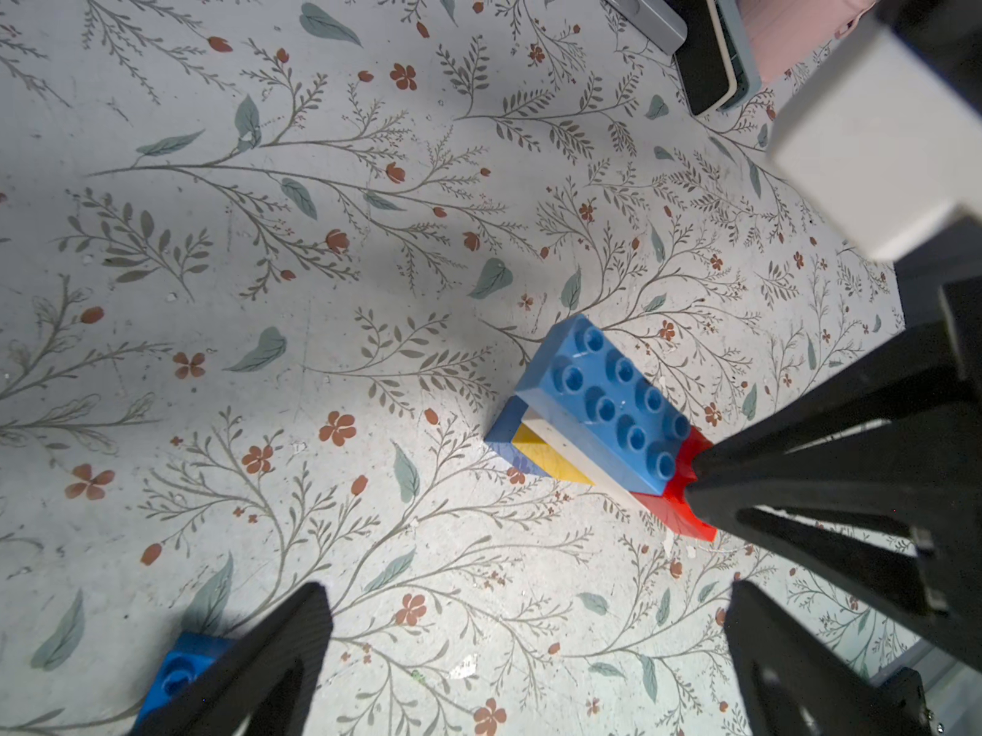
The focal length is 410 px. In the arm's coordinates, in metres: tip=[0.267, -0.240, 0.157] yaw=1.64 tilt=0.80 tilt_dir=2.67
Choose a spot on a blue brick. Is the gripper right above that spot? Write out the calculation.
Blue brick: at (584, 387)
Where the gripper would land: (398, 519)
Error right in the image ≈ 0.033 m
Error up in the image ≈ 0.052 m
Image right, in the arm's axes = (cos(yaw), sin(yaw)) = (cos(1.64), sin(1.64)) = (-0.069, 0.998)
Image up, in the arm's axes = (-sin(yaw), cos(yaw)) = (-0.998, -0.069)
Move = error right × image right + error up × image up = 0.033 × (-0.069, 0.998) + 0.052 × (-0.998, -0.069) = (-0.054, 0.029) m
Target = tip + move = (0.267, -0.240) + (-0.054, 0.029) = (0.213, -0.211) m
Length of the move = √((-0.054)² + 0.029²) = 0.061 m
Lined up (within 0.02 m)? 0.061 ≥ 0.02, so no
